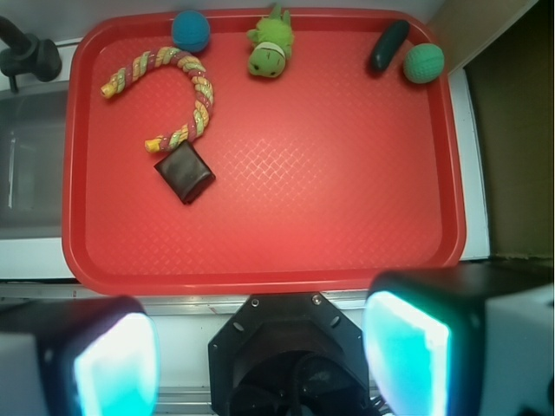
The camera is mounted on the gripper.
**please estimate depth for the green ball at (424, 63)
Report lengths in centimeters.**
28cm

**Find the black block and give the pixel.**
(184, 172)

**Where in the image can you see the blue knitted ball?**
(192, 31)

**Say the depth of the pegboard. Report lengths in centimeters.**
Not in this picture

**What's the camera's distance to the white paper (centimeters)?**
White paper not found

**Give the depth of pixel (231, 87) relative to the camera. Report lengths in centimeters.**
31cm

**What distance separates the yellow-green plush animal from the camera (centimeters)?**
28cm

